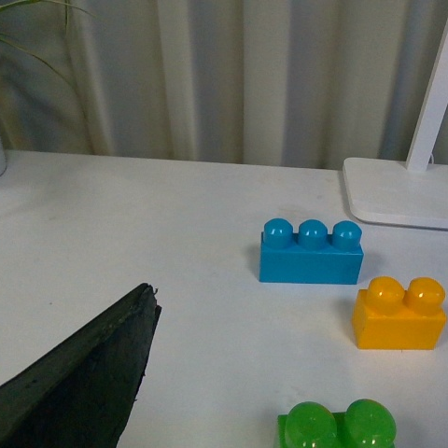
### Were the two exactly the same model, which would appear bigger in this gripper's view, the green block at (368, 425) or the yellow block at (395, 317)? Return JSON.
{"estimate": "the green block"}

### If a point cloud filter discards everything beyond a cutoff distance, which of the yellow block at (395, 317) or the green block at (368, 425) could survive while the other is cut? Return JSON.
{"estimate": "the green block"}

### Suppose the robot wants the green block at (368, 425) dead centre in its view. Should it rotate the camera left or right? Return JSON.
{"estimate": "right"}

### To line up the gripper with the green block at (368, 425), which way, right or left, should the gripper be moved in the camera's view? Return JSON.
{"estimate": "right"}

